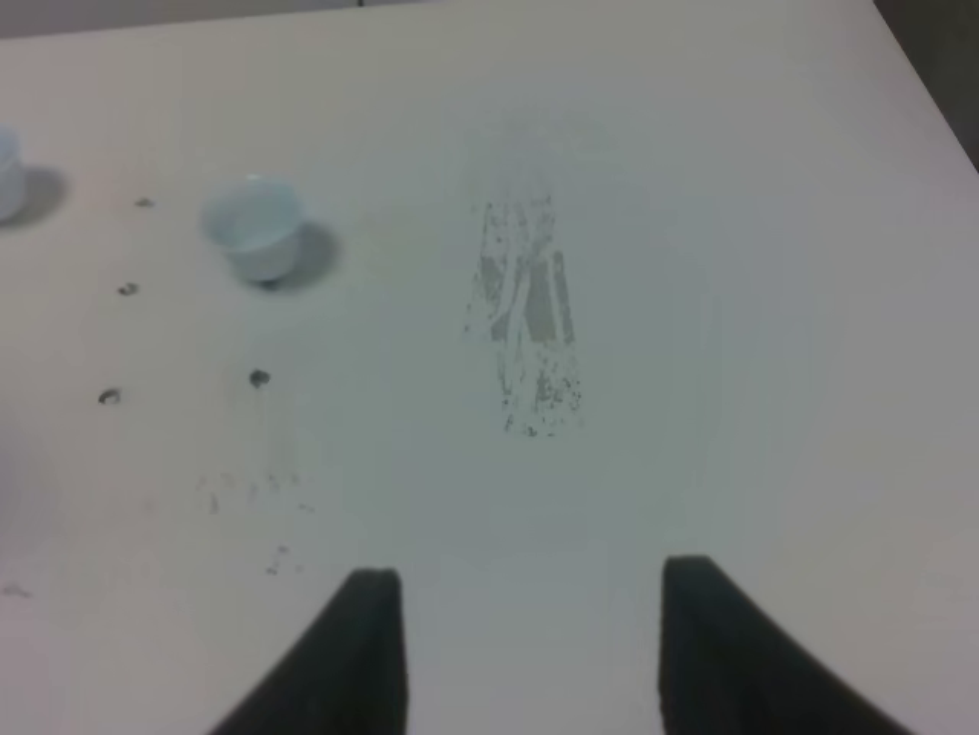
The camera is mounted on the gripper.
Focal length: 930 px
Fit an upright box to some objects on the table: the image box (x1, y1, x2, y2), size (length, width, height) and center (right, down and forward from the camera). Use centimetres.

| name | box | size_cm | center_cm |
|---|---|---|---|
| white cup | [202, 176, 303, 282] | [4.9, 4.7, 4.2] | [-12.3, -6.8, 51.0] |

